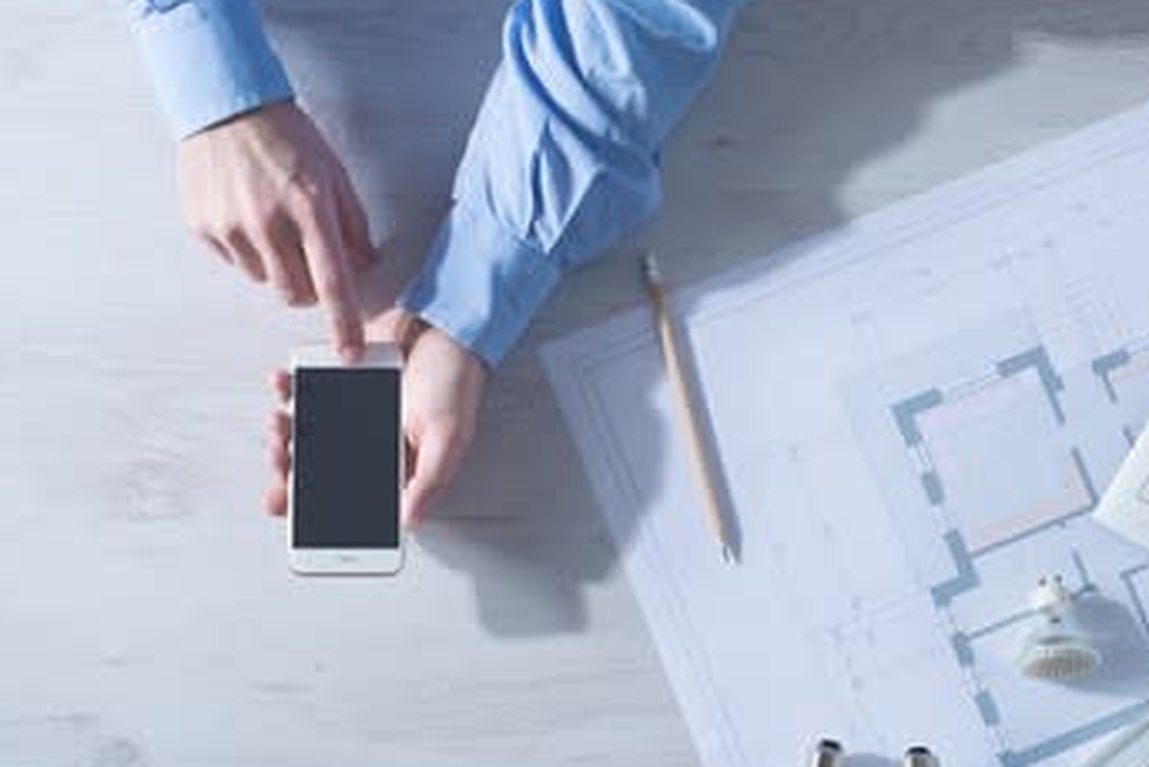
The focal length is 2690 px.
How far is the architectural blueprint from me, looking through this camera? Round it. 1.6 metres from the camera.
How far is the smartphone from me, looking through this camera? Round it. 1.5 metres from the camera.
How far is pixel [936, 105] from me, looking through this camera? Round it. 1.6 metres from the camera.
How far is the pencil from me, looking through this camera? Round it. 1.6 metres from the camera.
How far is the shirt cuff seen at [212, 58] from me, looking through this camera? Round it. 1.5 metres from the camera.
How far is pixel [440, 293] from me, looking through this camera? Round it. 1.6 metres from the camera.
Estimate the camera's range to pixel [564, 75]. Round it. Maybe 1.5 metres.
Let me check the distance from the architectural blueprint seen at [1040, 396] to the pencil seen at [688, 406]. Round it. 0.2 metres
